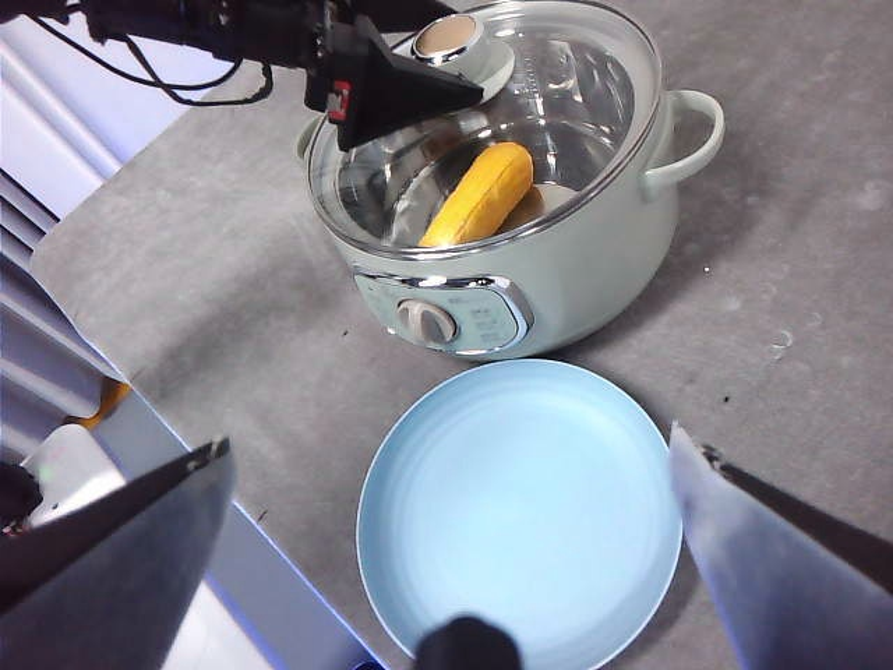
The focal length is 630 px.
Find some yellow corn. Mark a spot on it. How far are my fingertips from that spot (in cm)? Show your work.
Where the fingertips would meet: pixel (457, 454), depth ≈ 13.4 cm
Yellow corn: pixel (482, 193), depth ≈ 44.7 cm
Forward = object depth - fingertip depth = 44.7 - 13.4 = 31.3 cm
Right of the fingertips ≈ 1.7 cm
Down from the fingertips ≈ -12.5 cm
Straight-line distance = √(forward² + right² + down²) = √(31.3² + 1.7² + (-12.5)²) = 33.7 cm
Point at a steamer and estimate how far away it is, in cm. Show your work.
Position in the image: (558, 293)
Edges: (370, 305), (655, 43)
Apparent span = √((655 - 370)² + (305 - 43)²) = 387 px
Actual span ≈ 24.1 cm
Depth = focal length · actual span / apparent span = 630 · 24.1 / 387 = 39.2 cm
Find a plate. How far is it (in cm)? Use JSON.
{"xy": [523, 504], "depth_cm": 39.5}
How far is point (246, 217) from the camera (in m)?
0.665
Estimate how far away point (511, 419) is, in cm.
43.0
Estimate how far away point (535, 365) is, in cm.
42.5
